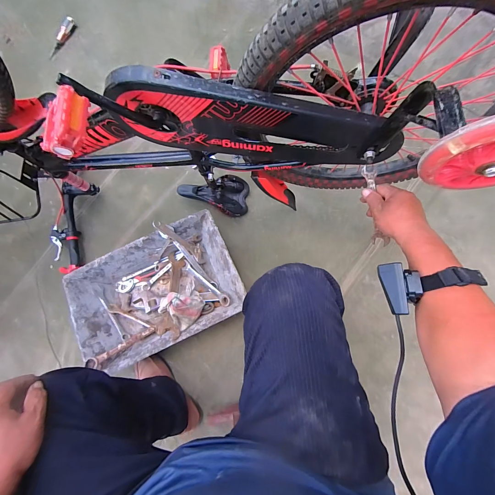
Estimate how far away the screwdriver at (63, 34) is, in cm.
106.3
